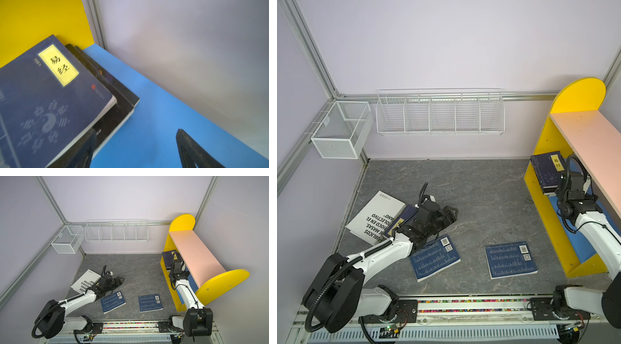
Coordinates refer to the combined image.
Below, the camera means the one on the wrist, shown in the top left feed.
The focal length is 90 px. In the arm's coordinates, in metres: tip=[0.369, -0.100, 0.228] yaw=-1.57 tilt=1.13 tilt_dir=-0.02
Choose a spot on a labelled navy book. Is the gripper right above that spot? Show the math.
Labelled navy book: pixel (43, 102)
Where the gripper would land: (133, 143)
Error right in the picture ≈ -0.131 m
Error up in the picture ≈ 0.044 m
Picture right, in the arm's axes = (cos(yaw), sin(yaw)) = (cos(-1.57), sin(-1.57)) = (0.001, -1.000)
Picture up, in the arm's axes = (-sin(yaw), cos(yaw)) = (1.000, 0.001)
Move = error right * picture right + error up * picture up = -0.131 * (0.001, -1.000) + 0.044 * (1.000, 0.001) = (0.044, 0.131) m
Goal = tip + move = (0.369, -0.100) + (0.044, 0.131) = (0.413, 0.031) m
Distance to move = sqrt(0.044^2 + 0.131^2) = 0.138 m
Lined up (within 0.02 m)? 0.138 >= 0.02, so no
